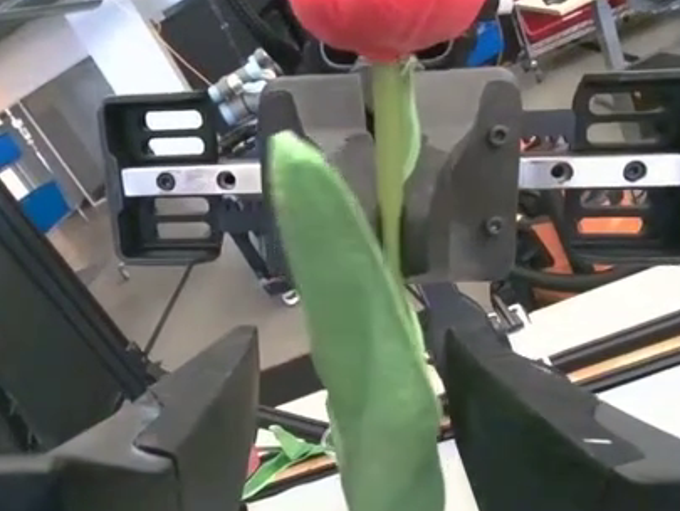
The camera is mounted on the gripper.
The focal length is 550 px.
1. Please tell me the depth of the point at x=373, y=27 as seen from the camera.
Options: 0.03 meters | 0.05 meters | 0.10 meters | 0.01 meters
0.10 meters
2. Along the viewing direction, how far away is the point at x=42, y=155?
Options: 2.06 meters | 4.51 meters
4.51 meters
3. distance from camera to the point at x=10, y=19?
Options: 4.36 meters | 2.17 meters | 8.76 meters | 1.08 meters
4.36 meters
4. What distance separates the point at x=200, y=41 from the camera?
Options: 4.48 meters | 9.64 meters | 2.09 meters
4.48 meters
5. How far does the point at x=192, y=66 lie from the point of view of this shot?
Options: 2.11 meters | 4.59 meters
4.59 meters
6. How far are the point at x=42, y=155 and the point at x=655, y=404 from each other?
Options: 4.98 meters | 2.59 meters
4.98 meters
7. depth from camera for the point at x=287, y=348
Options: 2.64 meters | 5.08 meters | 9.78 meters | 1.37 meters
2.64 meters
